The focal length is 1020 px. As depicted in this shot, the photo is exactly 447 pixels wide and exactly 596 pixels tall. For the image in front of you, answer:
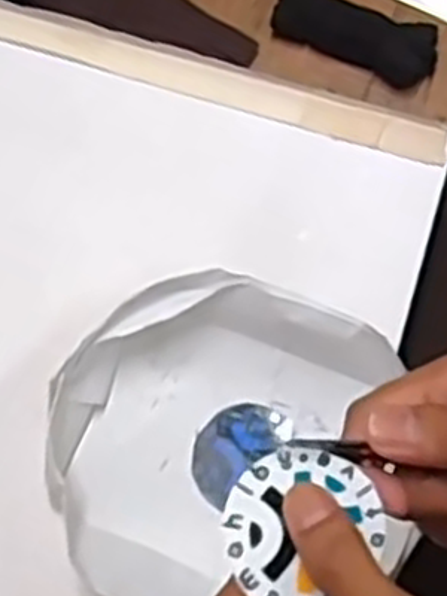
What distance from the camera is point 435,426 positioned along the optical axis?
1.176 feet

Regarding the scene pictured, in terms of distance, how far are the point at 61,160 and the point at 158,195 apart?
0.202 feet

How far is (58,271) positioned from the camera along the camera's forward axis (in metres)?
0.592

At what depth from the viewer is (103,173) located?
596 millimetres

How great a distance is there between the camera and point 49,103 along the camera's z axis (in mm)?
608

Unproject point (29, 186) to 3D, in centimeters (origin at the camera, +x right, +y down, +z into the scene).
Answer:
(-11.1, -6.5, 60.1)

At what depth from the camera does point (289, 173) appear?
0.586 m

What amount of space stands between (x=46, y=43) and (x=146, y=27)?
190 millimetres

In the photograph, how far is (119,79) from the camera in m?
0.609

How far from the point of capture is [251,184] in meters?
0.585

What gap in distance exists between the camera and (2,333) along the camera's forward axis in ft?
1.935

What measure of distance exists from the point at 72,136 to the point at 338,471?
1.007 feet

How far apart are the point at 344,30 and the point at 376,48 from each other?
2.8 centimetres

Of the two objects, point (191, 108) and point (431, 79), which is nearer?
point (191, 108)

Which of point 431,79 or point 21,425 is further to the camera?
point 431,79

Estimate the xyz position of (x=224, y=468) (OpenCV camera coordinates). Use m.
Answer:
(0.001, 0.089, 0.555)

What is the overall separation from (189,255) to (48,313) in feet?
0.277

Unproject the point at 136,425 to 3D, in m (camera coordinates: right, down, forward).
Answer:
(-0.045, 0.067, 0.566)

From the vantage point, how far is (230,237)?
1.904ft

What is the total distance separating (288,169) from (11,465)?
0.220 m
